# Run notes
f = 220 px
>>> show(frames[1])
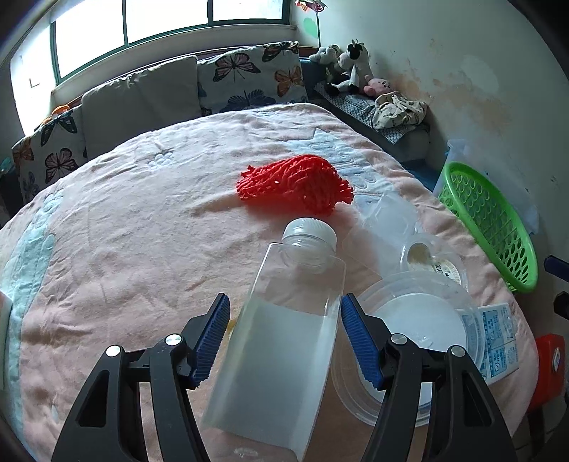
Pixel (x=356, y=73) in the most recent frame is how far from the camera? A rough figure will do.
34in

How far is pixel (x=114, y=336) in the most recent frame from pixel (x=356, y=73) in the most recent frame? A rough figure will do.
52in

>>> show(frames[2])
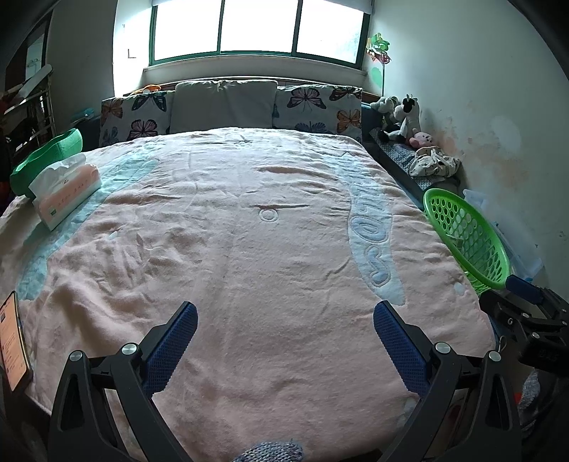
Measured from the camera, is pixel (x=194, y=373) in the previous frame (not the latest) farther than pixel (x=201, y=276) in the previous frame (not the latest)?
no

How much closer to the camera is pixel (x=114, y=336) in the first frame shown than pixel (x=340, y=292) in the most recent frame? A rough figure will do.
4in

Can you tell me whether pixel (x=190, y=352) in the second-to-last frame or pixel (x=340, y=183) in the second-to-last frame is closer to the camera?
pixel (x=190, y=352) in the second-to-last frame

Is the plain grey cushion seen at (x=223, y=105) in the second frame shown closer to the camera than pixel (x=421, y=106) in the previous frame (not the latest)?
no

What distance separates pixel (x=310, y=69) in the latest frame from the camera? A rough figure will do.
59in

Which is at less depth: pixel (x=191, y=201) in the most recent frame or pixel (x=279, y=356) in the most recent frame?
pixel (x=279, y=356) in the most recent frame

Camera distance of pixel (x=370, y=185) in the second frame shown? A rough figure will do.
15in

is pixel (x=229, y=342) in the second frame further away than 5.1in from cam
yes

